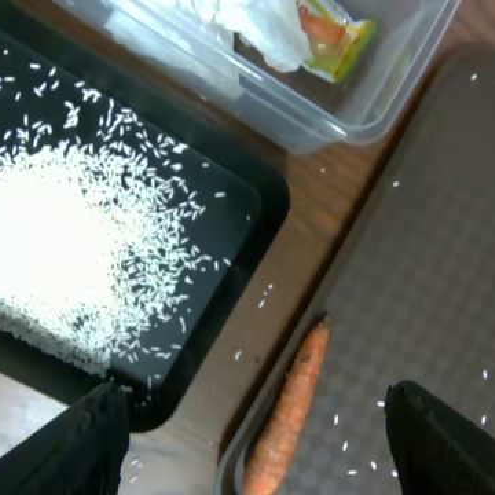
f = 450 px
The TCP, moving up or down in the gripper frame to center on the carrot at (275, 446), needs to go 6.9 in down.
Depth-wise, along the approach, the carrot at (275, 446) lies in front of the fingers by 5.4 in.
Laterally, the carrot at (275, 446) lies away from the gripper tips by 0.6 in to the right.
